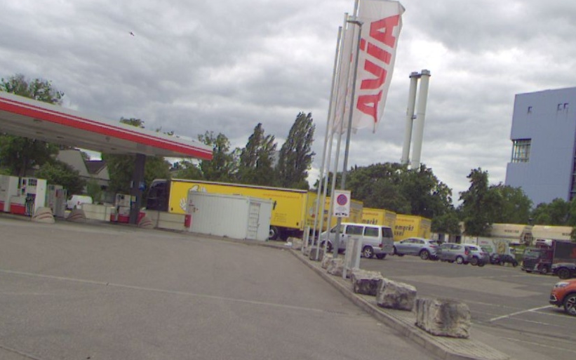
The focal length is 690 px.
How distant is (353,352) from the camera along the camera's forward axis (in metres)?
8.65

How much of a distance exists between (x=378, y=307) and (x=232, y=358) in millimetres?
7143

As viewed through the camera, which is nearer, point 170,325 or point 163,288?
point 170,325

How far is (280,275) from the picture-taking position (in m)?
21.0

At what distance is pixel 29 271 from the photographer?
44.4 feet

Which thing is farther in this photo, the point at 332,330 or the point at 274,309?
the point at 274,309

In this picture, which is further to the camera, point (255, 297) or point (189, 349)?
point (255, 297)

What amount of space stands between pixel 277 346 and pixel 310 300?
22.0ft

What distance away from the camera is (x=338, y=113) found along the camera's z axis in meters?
29.2

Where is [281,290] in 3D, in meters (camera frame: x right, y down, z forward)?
(-0.14, 2.56, 16.40)

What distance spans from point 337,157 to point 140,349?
19701 mm

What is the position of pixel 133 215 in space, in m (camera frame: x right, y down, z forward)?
(-9.97, 2.27, 45.49)

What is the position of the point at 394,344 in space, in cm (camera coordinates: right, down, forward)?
(154, 229, 976)

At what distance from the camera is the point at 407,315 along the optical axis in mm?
13061

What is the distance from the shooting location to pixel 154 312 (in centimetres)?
1028

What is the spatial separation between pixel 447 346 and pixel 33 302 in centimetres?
582

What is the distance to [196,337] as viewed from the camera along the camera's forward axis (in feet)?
28.2

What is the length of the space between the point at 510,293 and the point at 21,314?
20.4 m

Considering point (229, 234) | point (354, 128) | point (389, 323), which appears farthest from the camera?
point (229, 234)

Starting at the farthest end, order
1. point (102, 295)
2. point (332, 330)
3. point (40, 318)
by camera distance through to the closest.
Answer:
point (102, 295)
point (332, 330)
point (40, 318)

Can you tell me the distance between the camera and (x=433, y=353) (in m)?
9.43

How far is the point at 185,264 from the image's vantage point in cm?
2002

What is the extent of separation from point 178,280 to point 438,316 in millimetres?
7098
